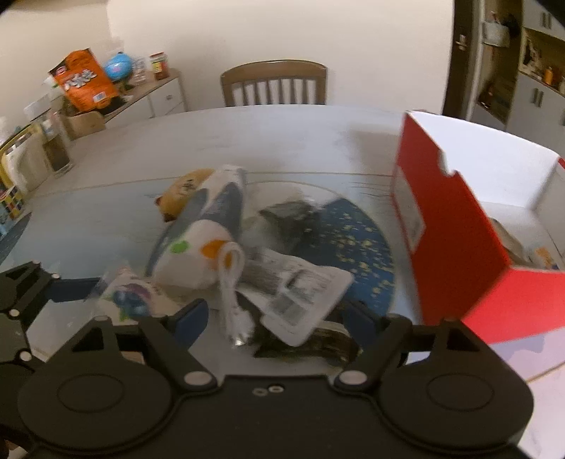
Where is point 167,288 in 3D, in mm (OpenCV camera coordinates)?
(-82, 35, 182)

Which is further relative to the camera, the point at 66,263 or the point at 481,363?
the point at 66,263

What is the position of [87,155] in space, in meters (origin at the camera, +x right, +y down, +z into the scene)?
(-0.470, -0.213, 0.497)

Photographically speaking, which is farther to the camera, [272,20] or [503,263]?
[272,20]

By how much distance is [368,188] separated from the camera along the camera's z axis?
0.314 metres

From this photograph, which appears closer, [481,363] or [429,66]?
[481,363]

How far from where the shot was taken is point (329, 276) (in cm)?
18.8

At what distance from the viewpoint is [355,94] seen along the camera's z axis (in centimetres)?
103.7

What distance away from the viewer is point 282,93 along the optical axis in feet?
3.432

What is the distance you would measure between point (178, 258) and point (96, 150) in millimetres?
559

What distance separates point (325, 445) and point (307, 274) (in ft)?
0.516

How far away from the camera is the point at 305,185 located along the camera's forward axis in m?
0.322

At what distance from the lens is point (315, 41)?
34.51 inches

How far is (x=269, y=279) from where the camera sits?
189 millimetres

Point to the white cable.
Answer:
(231, 282)

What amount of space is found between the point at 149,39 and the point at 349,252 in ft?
4.408

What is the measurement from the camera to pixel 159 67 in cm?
91.7

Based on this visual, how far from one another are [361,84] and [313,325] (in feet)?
3.892
